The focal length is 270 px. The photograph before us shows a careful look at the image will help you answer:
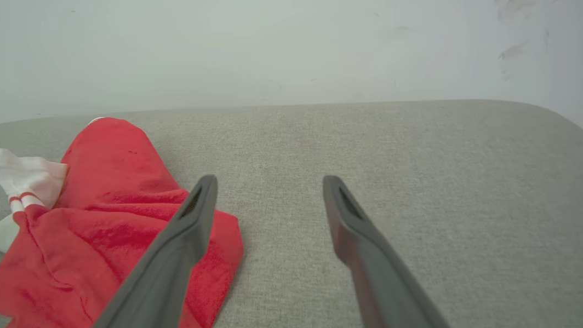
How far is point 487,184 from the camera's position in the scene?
0.860ft

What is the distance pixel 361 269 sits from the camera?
72 mm

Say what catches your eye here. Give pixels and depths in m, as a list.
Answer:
- garment (104, 214): 0.171 m

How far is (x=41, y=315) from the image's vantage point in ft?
0.40

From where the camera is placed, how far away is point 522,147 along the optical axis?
0.31 metres

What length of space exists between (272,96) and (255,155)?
1.018 feet

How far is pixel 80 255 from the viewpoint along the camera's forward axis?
146 millimetres

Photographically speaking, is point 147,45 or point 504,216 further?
point 147,45

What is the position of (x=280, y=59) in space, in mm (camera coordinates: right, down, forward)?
(-24, -211, 542)

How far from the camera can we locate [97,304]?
12.9cm

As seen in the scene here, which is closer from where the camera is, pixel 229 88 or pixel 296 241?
pixel 296 241

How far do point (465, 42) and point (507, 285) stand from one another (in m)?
0.47

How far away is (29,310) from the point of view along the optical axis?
122 mm

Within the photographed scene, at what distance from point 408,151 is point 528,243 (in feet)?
0.43

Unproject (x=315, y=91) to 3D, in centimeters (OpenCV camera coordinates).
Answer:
(5.0, -15.4, 57.7)

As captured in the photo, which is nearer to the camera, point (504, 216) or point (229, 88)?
point (504, 216)

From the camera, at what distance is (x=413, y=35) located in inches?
19.85

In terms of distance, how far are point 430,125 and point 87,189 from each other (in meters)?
0.38
